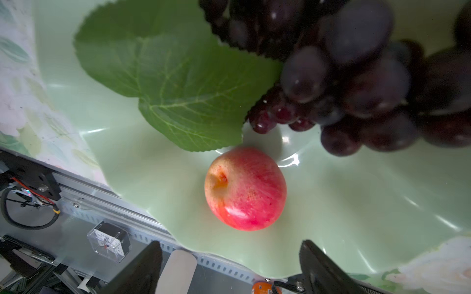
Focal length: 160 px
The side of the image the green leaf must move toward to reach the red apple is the right.
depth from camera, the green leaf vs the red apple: closer
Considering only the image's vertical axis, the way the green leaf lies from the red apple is up.
